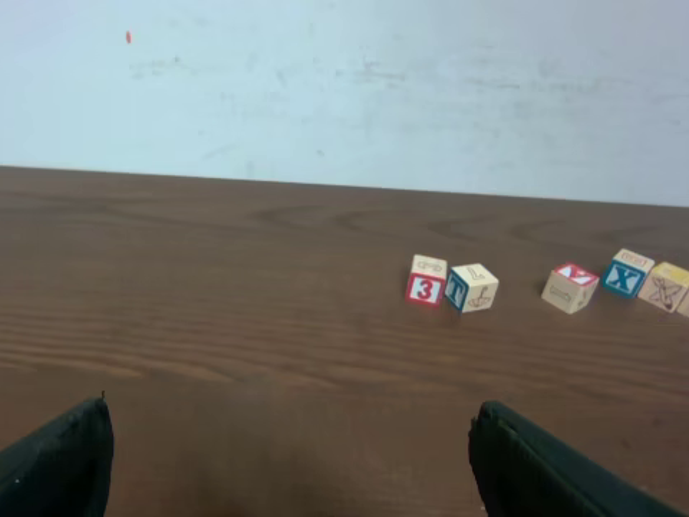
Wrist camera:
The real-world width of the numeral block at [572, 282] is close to 4 cm.
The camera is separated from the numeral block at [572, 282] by 40 cm.
